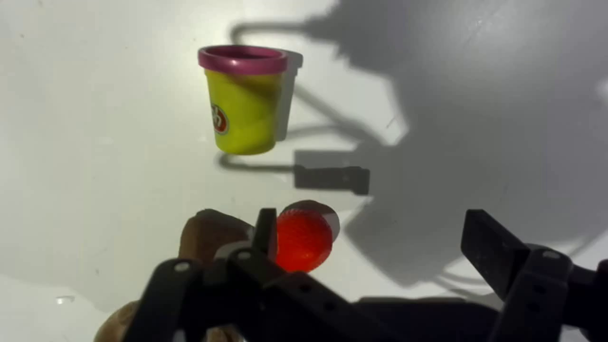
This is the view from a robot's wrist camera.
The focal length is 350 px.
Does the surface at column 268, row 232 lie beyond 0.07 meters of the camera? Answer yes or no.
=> yes
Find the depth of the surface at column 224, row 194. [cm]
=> Around 25.4 centimeters.
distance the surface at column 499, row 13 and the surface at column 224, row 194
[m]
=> 0.211 meters or so.
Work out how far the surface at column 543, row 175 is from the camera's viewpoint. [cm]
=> Depth: 24.3 centimeters.
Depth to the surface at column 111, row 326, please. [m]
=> Depth: 0.211 meters.
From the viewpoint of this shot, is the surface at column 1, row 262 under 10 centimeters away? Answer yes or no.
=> no
